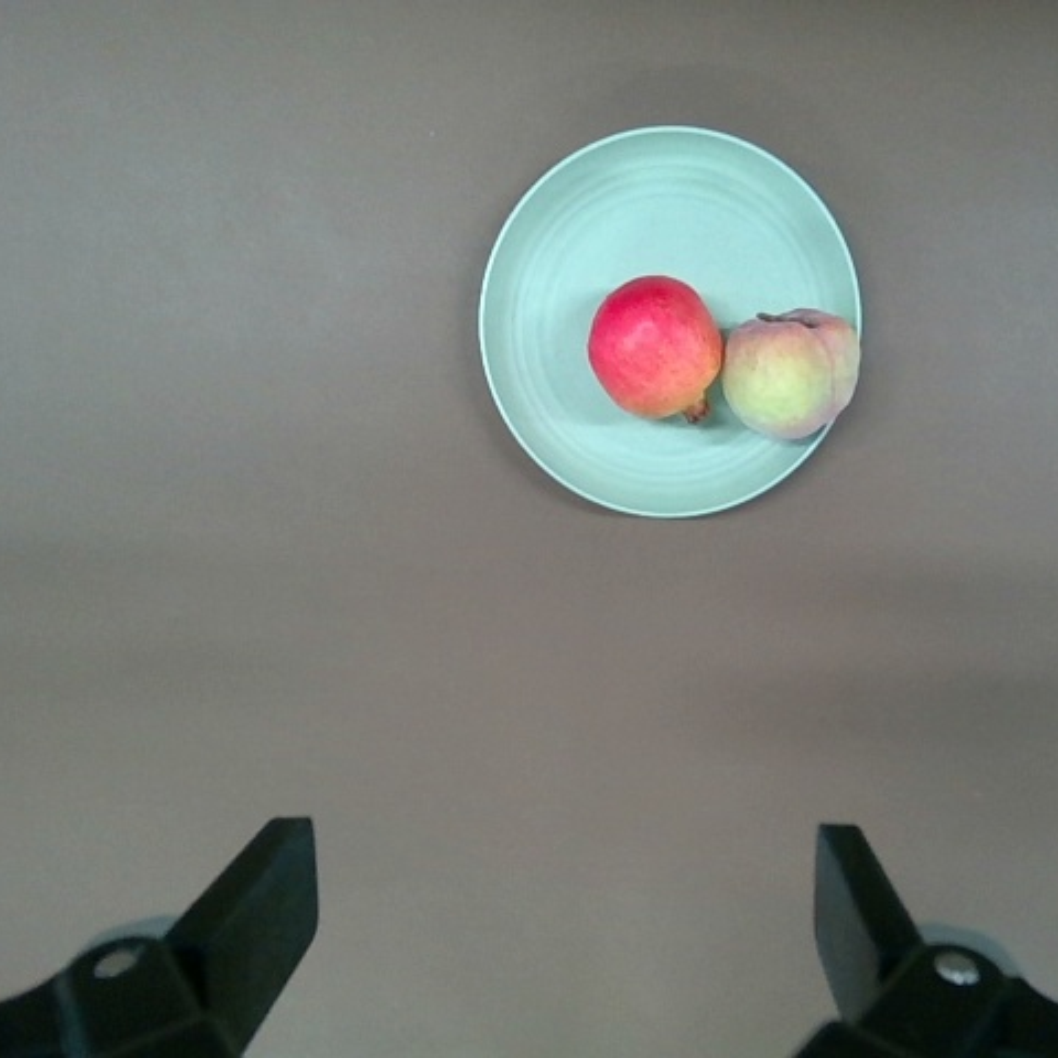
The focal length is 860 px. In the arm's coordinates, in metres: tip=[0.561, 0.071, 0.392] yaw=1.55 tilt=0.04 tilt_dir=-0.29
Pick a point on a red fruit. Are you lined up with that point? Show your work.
Red fruit: at (651, 349)
Spot straight below the gripper: (613, 531)
Offset right in the picture: about 0.024 m
Offset up in the picture: about 0.112 m
Picture right, in the arm's axes = (cos(yaw), sin(yaw)) = (cos(1.55), sin(1.55)) = (0.021, 1.000)
Picture up, in the arm's axes = (-sin(yaw), cos(yaw)) = (-1.000, 0.021)
Move = offset right * picture right + offset up * picture up = 0.024 * (0.021, 1.000) + 0.112 * (-1.000, 0.021) = (-0.111, 0.026) m
Target = tip + move = (0.561, 0.071) + (-0.111, 0.026) = (0.450, 0.097) m
Distance to move = sqrt((-0.111)^2 + 0.026^2) = 0.114 m
Lined up (within 0.02 m)? 0.114 >= 0.02, so no
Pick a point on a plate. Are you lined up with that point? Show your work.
Plate: at (580, 221)
Spot straight below the gripper: (613, 531)
Offset right in the picture: about -0.016 m
Offset up in the picture: about 0.191 m
Picture right, in the arm's axes = (cos(yaw), sin(yaw)) = (cos(1.55), sin(1.55)) = (0.021, 1.000)
Picture up, in the arm's axes = (-sin(yaw), cos(yaw)) = (-1.000, 0.021)
Move = offset right * picture right + offset up * picture up = -0.016 * (0.021, 1.000) + 0.191 * (-1.000, 0.021) = (-0.191, -0.012) m
Target = tip + move = (0.561, 0.071) + (-0.191, -0.012) = (0.370, 0.059) m
Distance to move = sqrt((-0.191)^2 + (-0.012)^2) = 0.191 m
Lined up (within 0.02 m)? 0.191 >= 0.02, so no
